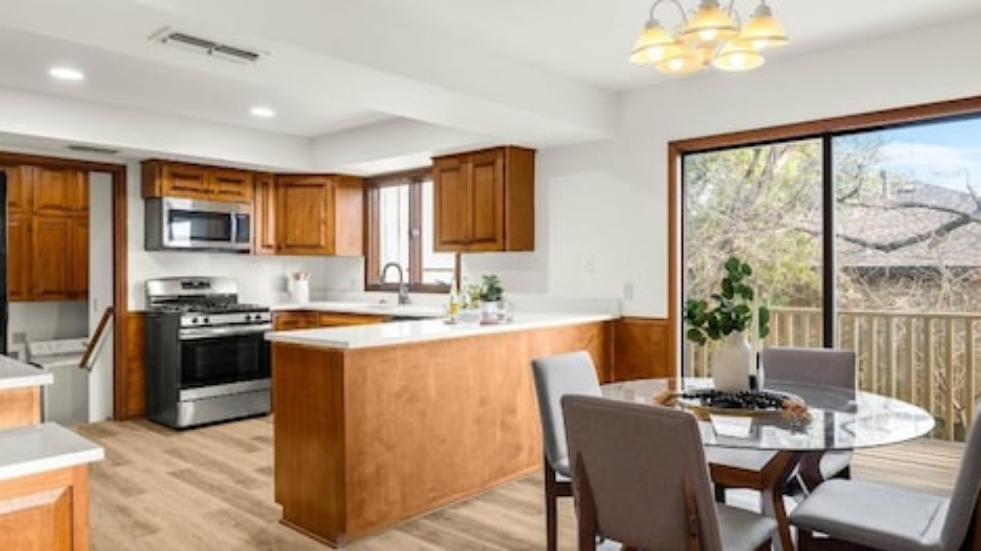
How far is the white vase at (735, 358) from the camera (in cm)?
251.6
